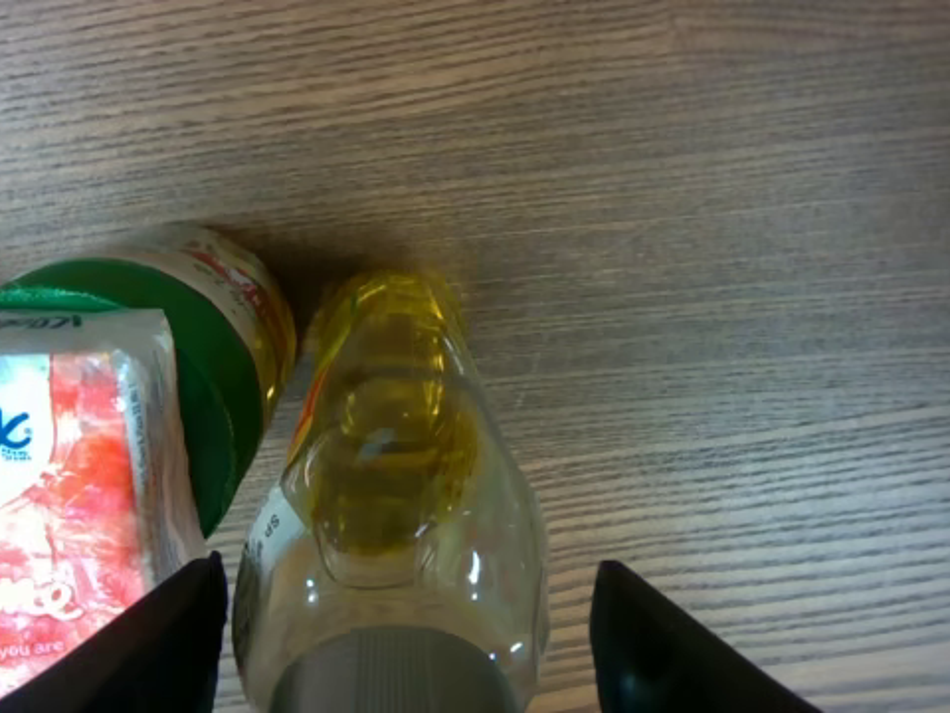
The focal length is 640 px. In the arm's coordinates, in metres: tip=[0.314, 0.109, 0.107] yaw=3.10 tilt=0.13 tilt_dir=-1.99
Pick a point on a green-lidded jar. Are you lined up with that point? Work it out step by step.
Green-lidded jar: pixel (183, 274)
Going straight down, the gripper lands at: (405, 591)
Gap right in the picture ≈ -0.047 m
Gap up in the picture ≈ 0.036 m
Picture right, in the arm's axes = (cos(yaw), sin(yaw)) = (cos(3.10), sin(3.10)) = (-0.999, 0.042)
Picture up, in the arm's axes = (-sin(yaw), cos(yaw)) = (-0.042, -0.999)
Move = gap right * picture right + gap up * picture up = -0.047 * (-0.999, 0.042) + 0.036 * (-0.042, -0.999) = (0.045, -0.038) m
Goal = tip + move = (0.314, 0.109) + (0.045, -0.038) = (0.359, 0.071) m
Length of the move = sqrt(0.045^2 + (-0.038)^2) = 0.059 m
Lined up (within 0.02 m)? 0.059 >= 0.02, so no
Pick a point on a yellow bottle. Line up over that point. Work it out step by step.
Yellow bottle: pixel (394, 557)
Going straight down, the gripper lands at: (405, 591)
Gap right in the picture ≈ -0.002 m
Gap up in the picture ≈ 0.005 m
Picture right, in the arm's axes = (cos(yaw), sin(yaw)) = (cos(3.10), sin(3.10)) = (-0.999, 0.042)
Picture up, in the arm's axes = (-sin(yaw), cos(yaw)) = (-0.042, -0.999)
Move = gap right * picture right + gap up * picture up = -0.002 * (-0.999, 0.042) + 0.005 * (-0.042, -0.999) = (0.002, -0.005) m
Goal = tip + move = (0.314, 0.109) + (0.002, -0.005) = (0.316, 0.104) m
Length of the move = sqrt(0.002^2 + (-0.005)^2) = 0.005 m
Lined up before the move (within 0.02 m)? 0.005 < 0.02, so yes
